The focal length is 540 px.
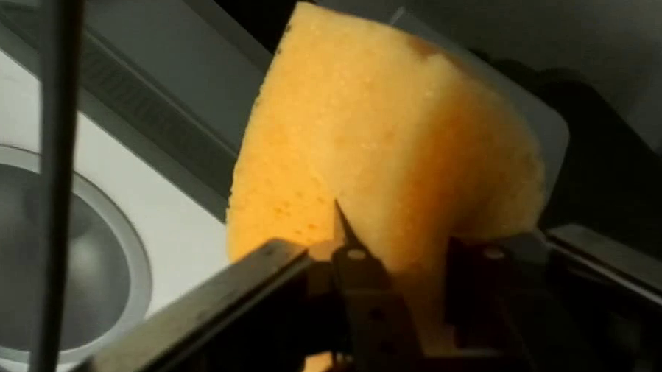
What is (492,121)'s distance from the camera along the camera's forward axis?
14.3 cm

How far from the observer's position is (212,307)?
10.6 cm

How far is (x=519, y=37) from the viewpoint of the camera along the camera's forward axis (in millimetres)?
1155

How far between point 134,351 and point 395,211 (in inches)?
2.81

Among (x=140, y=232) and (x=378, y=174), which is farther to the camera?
(x=140, y=232)

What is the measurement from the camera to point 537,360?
88 mm

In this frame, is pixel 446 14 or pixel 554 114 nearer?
pixel 554 114

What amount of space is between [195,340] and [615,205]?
103.1 centimetres

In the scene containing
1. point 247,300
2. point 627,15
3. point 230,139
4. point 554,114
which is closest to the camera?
point 247,300

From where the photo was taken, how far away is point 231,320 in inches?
4.08

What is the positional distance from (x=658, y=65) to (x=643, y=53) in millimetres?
43

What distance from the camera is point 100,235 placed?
0.295 meters

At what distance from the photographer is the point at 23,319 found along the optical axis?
317 millimetres

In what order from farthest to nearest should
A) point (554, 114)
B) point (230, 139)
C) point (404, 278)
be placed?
point (554, 114) → point (230, 139) → point (404, 278)

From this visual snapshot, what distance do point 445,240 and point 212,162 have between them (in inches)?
8.57

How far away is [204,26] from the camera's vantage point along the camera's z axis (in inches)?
19.75

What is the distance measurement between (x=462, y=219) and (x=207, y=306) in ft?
0.235

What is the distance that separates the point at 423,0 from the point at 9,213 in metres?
0.993

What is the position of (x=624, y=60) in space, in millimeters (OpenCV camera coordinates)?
(605, -260, 1169)

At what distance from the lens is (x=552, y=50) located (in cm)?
116.5

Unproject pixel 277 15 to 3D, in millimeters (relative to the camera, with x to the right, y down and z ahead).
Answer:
(-68, -213, 670)

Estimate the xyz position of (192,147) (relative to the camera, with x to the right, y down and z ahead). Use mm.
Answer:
(-84, -23, 323)
